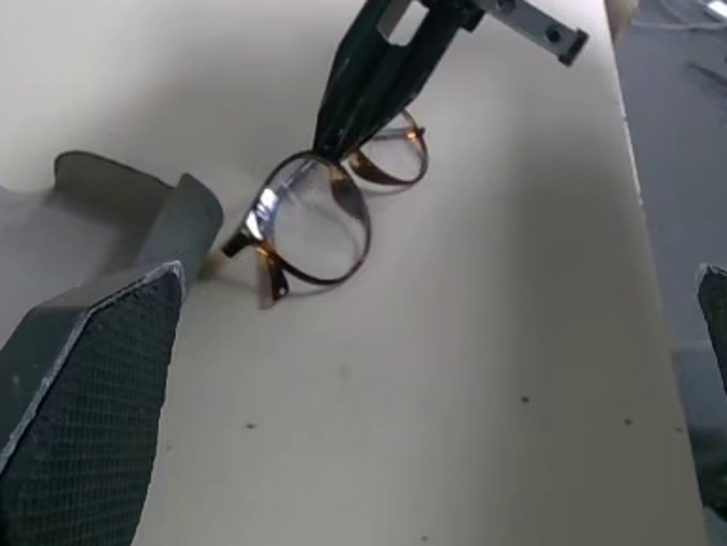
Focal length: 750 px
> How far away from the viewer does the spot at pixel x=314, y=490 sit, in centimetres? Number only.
21.4
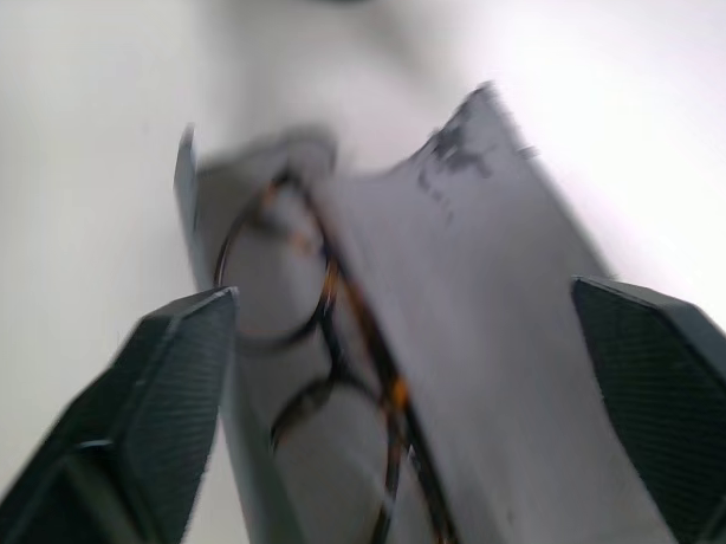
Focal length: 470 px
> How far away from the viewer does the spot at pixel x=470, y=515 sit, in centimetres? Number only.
13.4
